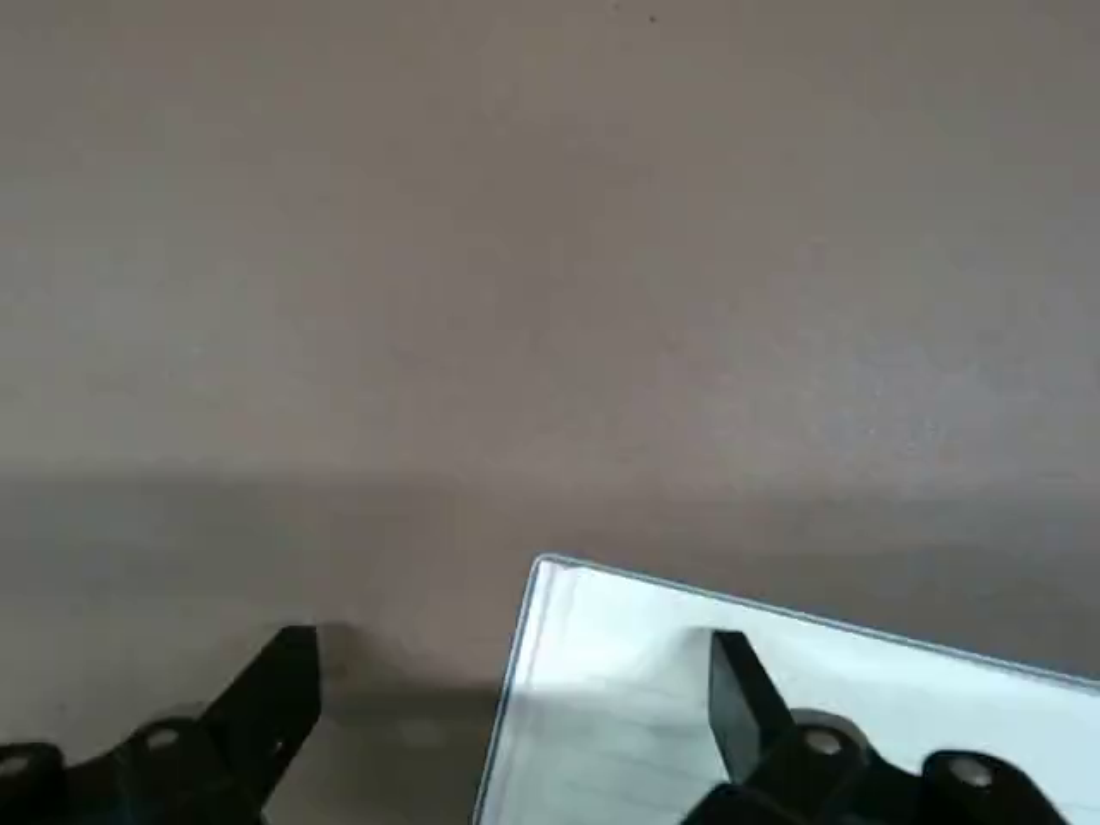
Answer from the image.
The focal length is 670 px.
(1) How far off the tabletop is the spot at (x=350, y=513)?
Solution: Approximately 0.0 cm.
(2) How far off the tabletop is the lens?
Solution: Approximately 15.4 cm.
